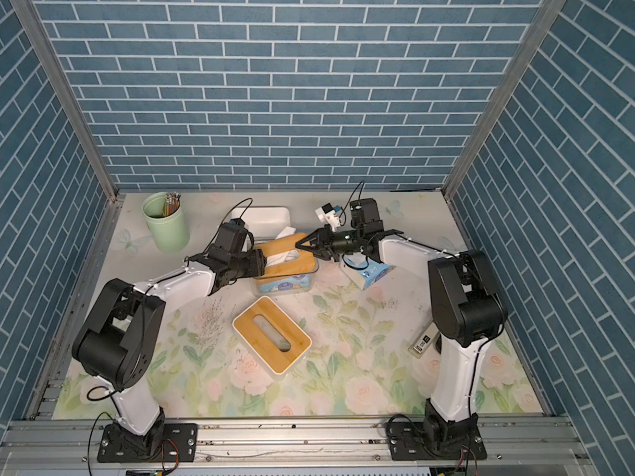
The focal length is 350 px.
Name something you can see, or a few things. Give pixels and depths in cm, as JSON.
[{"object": "bundle of coloured pencils", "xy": [172, 200], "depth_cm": 95.8}, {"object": "aluminium mounting rail", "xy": [24, 445], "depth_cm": 76.0}]
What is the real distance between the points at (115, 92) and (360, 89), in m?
0.68
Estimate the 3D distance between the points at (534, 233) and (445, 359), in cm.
49.0
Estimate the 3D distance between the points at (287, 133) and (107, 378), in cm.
82.0
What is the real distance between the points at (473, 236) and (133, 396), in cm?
108.9
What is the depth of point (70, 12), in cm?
82.6
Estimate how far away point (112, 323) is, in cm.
53.6
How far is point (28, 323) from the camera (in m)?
0.83
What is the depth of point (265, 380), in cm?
83.5
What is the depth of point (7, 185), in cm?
77.5
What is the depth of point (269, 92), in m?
0.98
